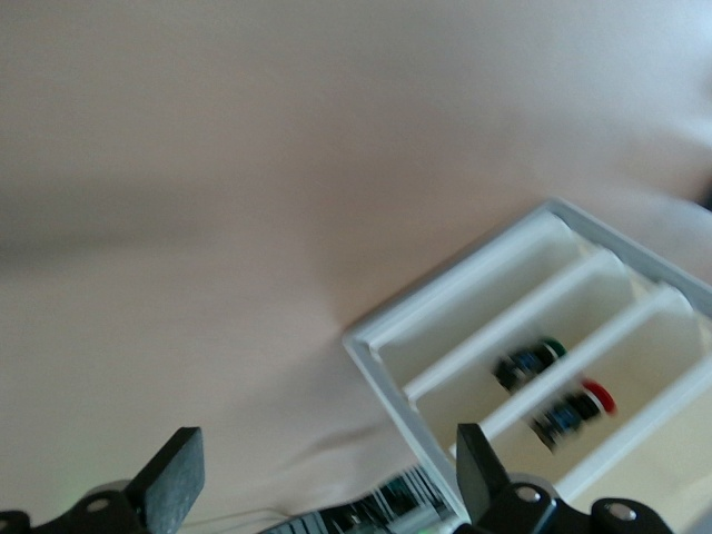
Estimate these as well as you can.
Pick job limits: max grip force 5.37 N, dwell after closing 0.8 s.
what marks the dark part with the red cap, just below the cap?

a white ring

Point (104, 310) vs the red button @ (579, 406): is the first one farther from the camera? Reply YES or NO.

NO

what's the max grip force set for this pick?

Max grip force is 5.37 N.

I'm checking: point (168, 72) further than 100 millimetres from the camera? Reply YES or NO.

YES

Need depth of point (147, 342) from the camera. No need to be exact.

around 329 millimetres

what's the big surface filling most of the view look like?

plain beige, slightly shiny

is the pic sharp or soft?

soft, a bit blurry

